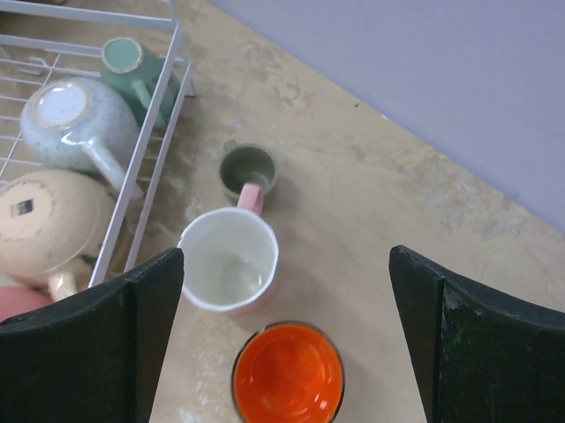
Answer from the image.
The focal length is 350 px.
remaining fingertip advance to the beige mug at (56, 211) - 3.3 inches.
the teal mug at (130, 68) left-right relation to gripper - Left.
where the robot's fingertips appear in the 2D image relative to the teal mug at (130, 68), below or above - Below.
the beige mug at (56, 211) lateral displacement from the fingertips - Left 6.9 inches.
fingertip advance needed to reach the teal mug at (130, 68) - 10.0 inches.
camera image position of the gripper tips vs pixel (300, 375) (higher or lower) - Higher.
